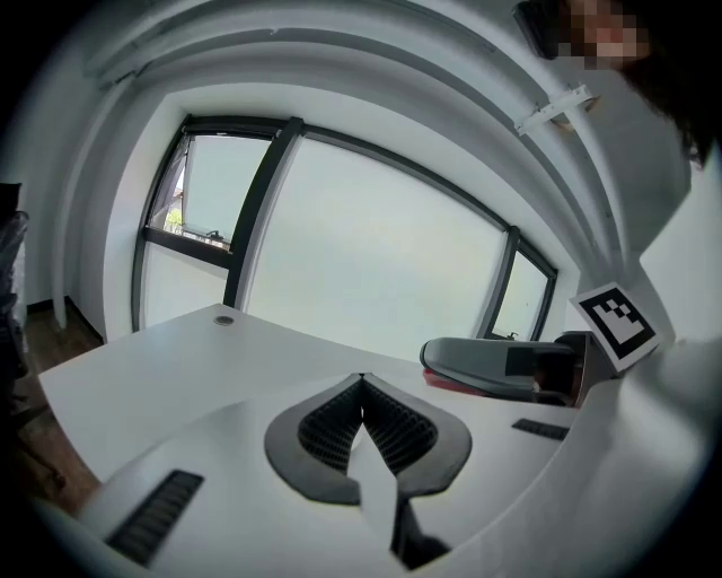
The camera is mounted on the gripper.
In camera coordinates, point (253,413) has a depth of 213 mm.
The range from the camera to point (219,351) is 318 mm.
In this photo, of point (207,327) and point (470,324), the more distant one is point (470,324).
